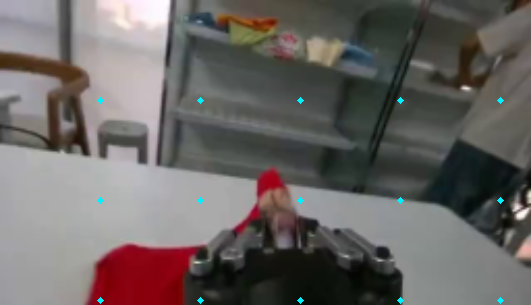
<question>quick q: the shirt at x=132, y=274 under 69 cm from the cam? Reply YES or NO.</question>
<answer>YES</answer>
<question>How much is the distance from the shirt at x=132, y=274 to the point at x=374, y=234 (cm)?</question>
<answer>41 cm</answer>
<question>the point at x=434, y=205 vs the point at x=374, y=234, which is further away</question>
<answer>The point at x=434, y=205</answer>
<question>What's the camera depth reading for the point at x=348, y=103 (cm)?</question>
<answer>158 cm</answer>
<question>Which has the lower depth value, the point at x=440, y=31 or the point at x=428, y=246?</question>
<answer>The point at x=428, y=246</answer>
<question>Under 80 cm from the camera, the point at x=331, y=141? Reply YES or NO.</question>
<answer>NO</answer>
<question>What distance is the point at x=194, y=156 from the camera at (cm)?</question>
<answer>164 cm</answer>
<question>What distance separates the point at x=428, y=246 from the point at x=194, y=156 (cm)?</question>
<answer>135 cm</answer>
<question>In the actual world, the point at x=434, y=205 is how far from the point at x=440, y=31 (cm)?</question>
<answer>98 cm</answer>
